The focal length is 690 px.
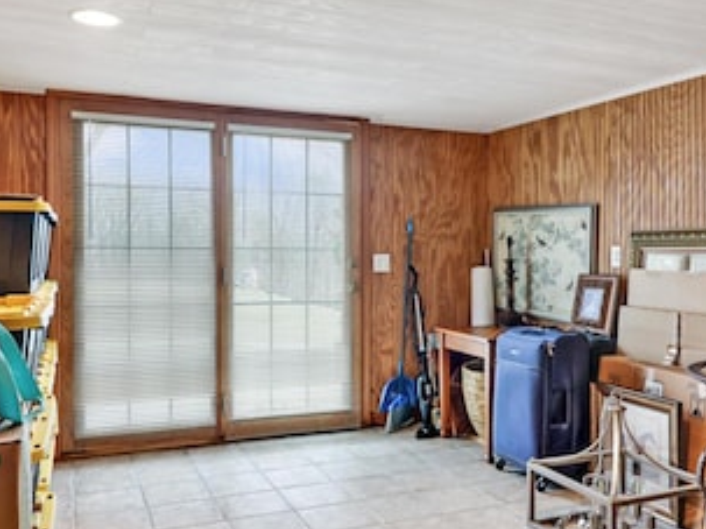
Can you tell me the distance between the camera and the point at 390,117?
480cm

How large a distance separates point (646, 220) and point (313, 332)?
229cm

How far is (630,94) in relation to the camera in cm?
394

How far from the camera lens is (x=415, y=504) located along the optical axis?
3423 mm

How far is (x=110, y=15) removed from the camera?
2.77m

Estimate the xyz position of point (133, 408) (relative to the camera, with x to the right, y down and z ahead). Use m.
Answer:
(-1.39, 0.92, 4.38)

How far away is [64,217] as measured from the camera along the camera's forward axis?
13.7 feet

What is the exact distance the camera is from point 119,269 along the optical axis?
14.2 ft

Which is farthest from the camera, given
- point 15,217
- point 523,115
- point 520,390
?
point 523,115

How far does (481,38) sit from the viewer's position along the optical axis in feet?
9.89

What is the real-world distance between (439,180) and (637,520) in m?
2.79

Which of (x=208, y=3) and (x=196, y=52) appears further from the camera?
(x=196, y=52)

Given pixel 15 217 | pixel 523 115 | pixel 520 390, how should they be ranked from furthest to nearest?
1. pixel 523 115
2. pixel 520 390
3. pixel 15 217

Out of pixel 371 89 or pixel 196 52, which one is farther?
pixel 371 89

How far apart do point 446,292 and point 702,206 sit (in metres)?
2.09

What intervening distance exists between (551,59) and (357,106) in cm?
144

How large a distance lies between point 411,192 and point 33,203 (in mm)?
3178

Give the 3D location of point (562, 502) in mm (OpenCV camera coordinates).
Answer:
(1070, 1211, 3447)

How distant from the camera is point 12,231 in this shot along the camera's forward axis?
2276 mm

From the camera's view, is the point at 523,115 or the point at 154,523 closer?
the point at 154,523

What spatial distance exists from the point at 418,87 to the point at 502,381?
1772mm

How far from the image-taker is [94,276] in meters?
4.26

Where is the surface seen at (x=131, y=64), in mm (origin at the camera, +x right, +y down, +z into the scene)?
(-1108, -1004, 3505)
